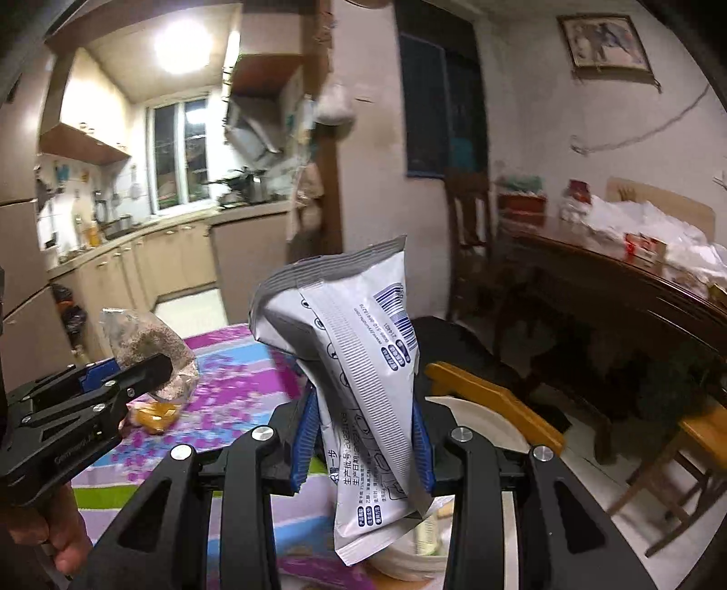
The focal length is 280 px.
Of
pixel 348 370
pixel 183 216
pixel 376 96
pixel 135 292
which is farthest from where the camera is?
pixel 183 216

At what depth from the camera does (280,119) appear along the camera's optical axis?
5.264 feet

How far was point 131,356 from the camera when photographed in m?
0.13

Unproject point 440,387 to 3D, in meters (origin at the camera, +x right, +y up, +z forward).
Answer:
(0.139, -0.139, 0.474)

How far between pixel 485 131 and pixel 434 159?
0.67 meters

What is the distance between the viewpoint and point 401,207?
4.240ft

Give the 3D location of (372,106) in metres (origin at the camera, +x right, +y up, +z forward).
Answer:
(0.043, 0.925, 1.018)

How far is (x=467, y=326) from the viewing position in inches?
66.12

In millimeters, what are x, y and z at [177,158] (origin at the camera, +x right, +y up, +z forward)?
(-2119, 1740, 2318)

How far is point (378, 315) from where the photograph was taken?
0.327 ft

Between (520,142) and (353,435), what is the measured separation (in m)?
2.10

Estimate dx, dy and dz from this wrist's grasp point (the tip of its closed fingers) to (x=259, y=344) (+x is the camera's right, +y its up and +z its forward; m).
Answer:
(-0.237, -0.042, 0.472)

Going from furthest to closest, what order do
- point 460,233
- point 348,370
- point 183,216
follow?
point 183,216 > point 460,233 > point 348,370

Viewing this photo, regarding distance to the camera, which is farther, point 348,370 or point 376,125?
point 376,125

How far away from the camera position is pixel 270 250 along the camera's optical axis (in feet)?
4.39

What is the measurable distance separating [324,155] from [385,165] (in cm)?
29.5

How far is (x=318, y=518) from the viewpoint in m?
0.25

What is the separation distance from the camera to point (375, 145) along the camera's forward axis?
3.628ft

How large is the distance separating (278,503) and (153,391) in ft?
0.73

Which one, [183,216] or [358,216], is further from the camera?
[183,216]

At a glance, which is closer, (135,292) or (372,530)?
(372,530)

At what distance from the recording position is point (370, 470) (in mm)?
100

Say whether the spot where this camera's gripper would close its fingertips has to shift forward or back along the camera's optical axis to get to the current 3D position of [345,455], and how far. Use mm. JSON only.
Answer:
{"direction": "back", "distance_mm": 27}

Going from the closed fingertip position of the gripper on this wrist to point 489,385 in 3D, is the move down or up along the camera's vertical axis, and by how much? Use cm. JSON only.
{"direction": "down", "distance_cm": 8.6}

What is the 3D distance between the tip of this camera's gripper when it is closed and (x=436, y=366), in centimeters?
37.3

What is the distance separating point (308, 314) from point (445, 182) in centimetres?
152.3

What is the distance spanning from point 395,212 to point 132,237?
2204 mm
